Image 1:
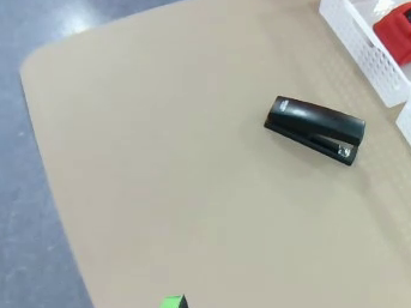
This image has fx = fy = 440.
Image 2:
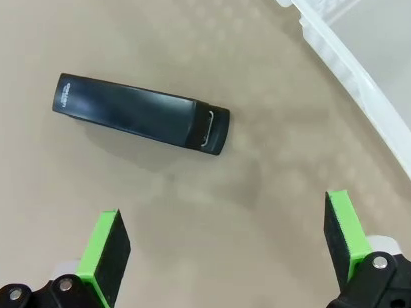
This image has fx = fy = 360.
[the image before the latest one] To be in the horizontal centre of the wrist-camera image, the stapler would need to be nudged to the left.
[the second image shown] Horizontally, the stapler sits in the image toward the left.
